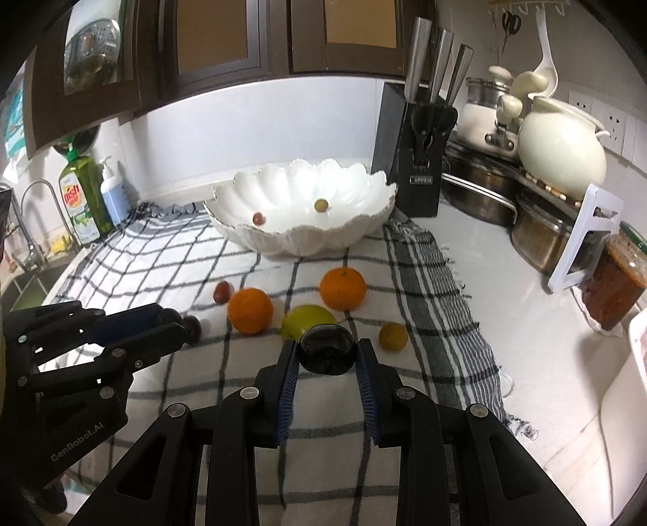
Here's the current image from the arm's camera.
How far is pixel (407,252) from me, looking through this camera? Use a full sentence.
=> The camera sees pixel (407,252) at a depth of 325mm.
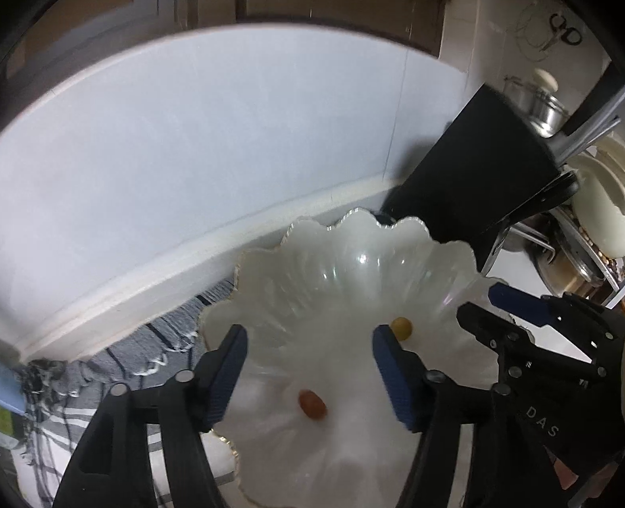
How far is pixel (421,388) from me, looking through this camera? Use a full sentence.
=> The camera sees pixel (421,388) at a depth of 68mm.
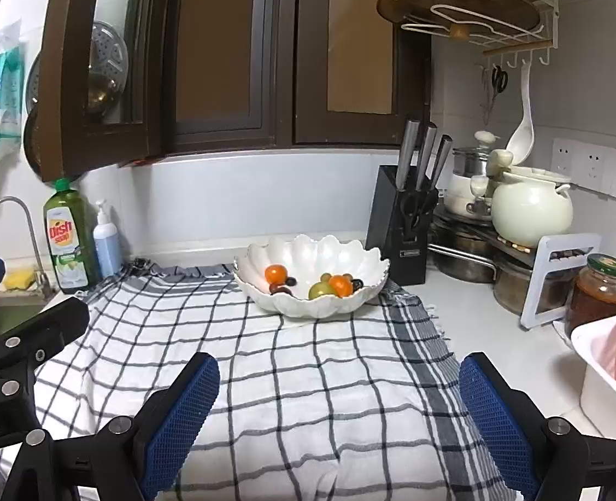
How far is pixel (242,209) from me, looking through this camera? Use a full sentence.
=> The camera sees pixel (242,209) at a depth of 753mm.
